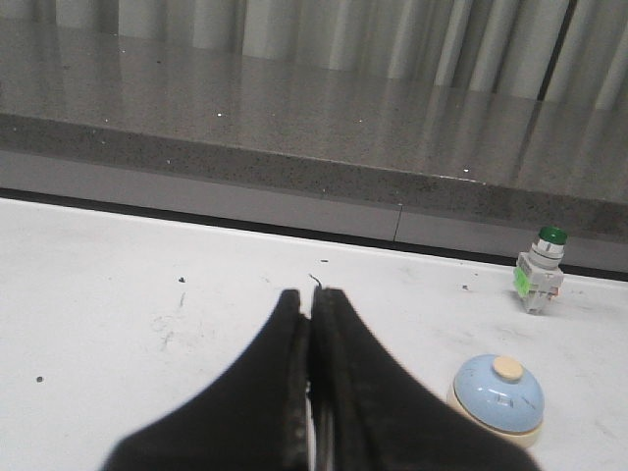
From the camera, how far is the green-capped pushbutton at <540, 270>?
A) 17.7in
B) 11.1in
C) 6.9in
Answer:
A
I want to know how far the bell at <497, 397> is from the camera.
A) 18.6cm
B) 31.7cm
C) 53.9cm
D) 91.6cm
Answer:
B
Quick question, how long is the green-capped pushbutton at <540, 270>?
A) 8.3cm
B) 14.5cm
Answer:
A
